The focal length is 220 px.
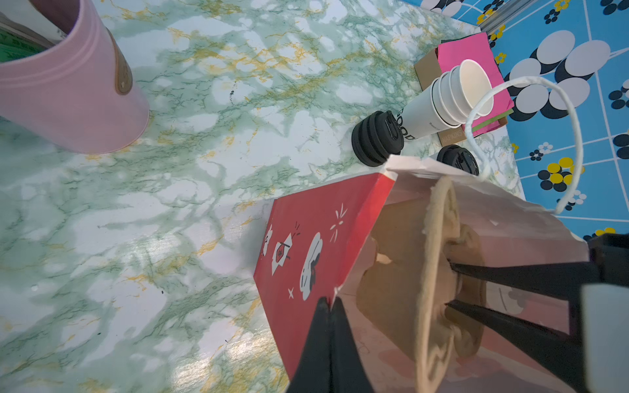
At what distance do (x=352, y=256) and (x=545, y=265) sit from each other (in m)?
0.127

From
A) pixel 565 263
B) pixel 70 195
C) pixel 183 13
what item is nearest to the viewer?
pixel 565 263

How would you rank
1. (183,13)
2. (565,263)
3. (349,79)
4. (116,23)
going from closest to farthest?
1. (565,263)
2. (116,23)
3. (183,13)
4. (349,79)

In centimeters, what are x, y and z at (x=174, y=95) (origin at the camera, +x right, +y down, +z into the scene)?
(-21.2, -11.2, 30.4)

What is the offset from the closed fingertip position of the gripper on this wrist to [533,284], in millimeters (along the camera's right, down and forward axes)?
(126, 9, 41)

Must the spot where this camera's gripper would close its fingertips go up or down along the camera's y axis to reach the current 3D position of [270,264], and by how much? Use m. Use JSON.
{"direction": "down", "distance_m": 0.024}

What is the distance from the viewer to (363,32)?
480 millimetres

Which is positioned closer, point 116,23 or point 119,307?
point 119,307

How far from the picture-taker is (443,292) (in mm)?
167

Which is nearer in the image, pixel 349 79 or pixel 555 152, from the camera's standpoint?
pixel 349 79

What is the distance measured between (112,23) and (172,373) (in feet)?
1.357

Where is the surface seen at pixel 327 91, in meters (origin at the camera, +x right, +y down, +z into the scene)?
(-0.001, -0.159, 0.415)

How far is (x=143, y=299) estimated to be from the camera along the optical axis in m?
0.256

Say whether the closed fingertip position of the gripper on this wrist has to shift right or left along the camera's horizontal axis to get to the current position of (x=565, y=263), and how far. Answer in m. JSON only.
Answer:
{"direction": "right", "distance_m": 0.137}

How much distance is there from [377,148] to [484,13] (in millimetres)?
685

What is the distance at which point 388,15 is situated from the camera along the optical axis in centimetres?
52.7

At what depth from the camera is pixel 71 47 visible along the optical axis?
15.0cm

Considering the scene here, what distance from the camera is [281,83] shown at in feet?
1.237

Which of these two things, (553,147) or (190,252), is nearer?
(190,252)

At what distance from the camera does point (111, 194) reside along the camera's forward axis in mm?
259

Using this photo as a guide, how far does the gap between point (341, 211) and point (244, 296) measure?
0.851ft

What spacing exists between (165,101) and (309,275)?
1.028 feet

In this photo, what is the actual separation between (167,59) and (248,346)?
0.385 m

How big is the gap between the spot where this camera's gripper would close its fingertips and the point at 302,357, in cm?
3.2

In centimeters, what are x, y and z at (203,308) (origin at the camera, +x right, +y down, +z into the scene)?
(-15.9, 15.1, 27.9)

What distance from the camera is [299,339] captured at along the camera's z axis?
0.111 m

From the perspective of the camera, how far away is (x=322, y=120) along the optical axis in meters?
0.400
